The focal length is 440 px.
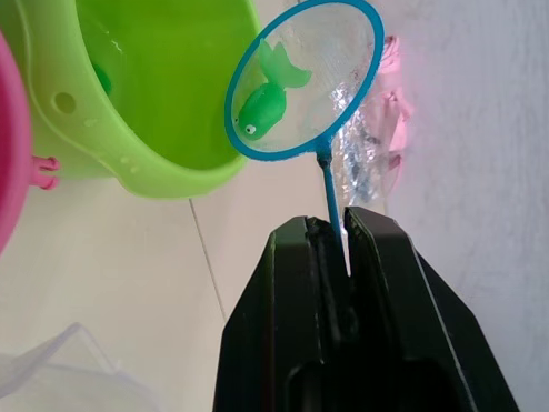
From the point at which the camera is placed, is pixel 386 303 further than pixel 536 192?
No

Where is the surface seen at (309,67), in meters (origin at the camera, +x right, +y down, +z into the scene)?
(0.014, -0.055, 0.172)

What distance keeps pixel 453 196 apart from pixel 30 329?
0.597 meters

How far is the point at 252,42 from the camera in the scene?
0.615ft

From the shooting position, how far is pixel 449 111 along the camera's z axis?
61.6cm

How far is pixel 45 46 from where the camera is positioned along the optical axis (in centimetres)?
13.3

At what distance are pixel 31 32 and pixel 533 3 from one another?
1.976 ft

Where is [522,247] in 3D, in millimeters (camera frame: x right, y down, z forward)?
(371, 61, 627)

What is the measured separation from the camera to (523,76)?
56.1 centimetres

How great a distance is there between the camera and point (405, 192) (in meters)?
0.679

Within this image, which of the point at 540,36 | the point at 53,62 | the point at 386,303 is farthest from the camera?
the point at 540,36

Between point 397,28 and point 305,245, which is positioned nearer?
point 305,245

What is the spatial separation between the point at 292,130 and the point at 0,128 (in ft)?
0.301

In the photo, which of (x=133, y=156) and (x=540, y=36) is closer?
(x=133, y=156)

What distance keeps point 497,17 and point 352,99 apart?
523 mm

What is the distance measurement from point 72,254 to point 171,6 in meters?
0.131

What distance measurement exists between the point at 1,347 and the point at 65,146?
9.4 cm

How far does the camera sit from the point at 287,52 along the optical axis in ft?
0.589

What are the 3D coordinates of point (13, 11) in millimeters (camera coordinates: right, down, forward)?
(-81, -60, 139)

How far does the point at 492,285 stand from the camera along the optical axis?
0.664m

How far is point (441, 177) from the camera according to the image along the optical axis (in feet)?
2.128

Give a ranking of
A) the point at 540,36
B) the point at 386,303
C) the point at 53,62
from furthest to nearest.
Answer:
the point at 540,36, the point at 53,62, the point at 386,303

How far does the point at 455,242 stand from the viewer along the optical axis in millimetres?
671
